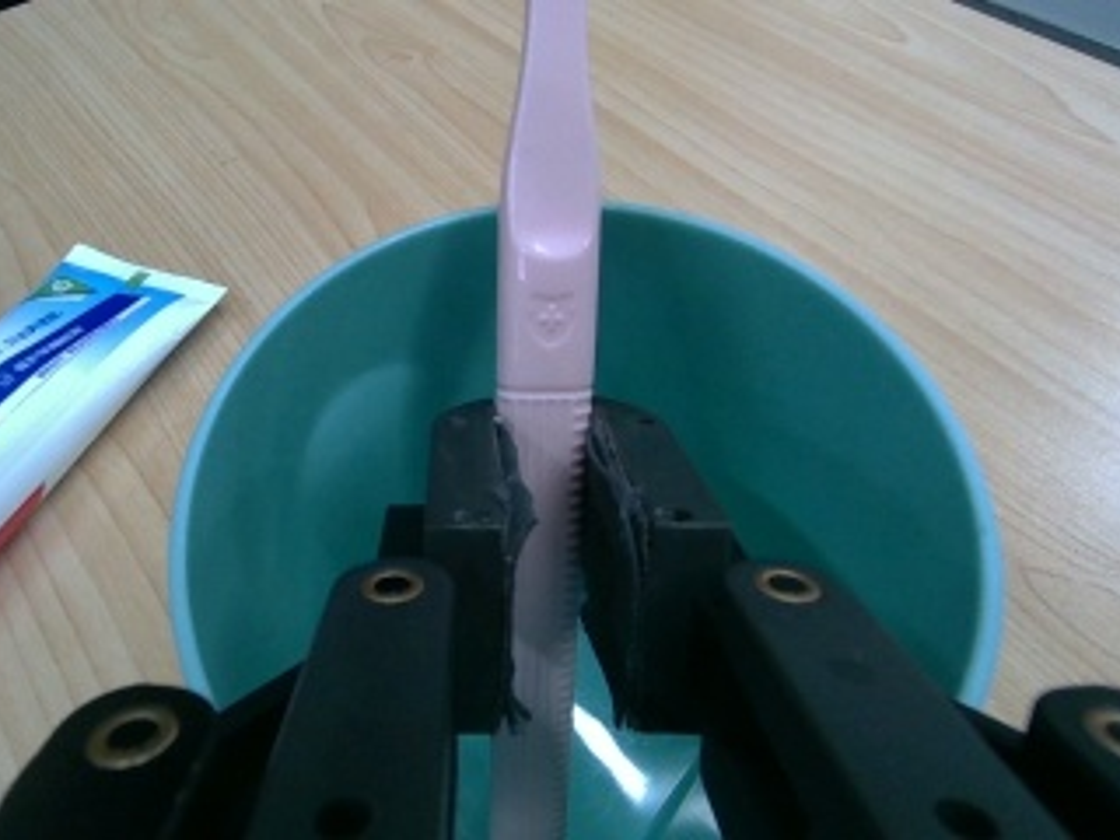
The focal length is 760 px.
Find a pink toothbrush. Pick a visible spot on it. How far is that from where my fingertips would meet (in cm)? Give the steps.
Where the fingertips would meet: pixel (534, 463), depth ≈ 11.2 cm
Pink toothbrush: pixel (544, 229), depth ≈ 8.7 cm
Ahead = object depth − fingertip depth = 8.7 − 11.2 = -2.5 cm
Right of the fingertips ≈ -0.1 cm
Down from the fingertips ≈ -2.8 cm
Distance = √(ahead² + right² + down²) = √((-2.5)² + (-0.1)² + (-2.8)²) = 3.8 cm
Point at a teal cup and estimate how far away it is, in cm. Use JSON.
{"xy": [855, 421], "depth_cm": 9.7}
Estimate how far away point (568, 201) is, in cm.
8.7
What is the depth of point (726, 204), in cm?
25.3
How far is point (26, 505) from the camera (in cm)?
19.1
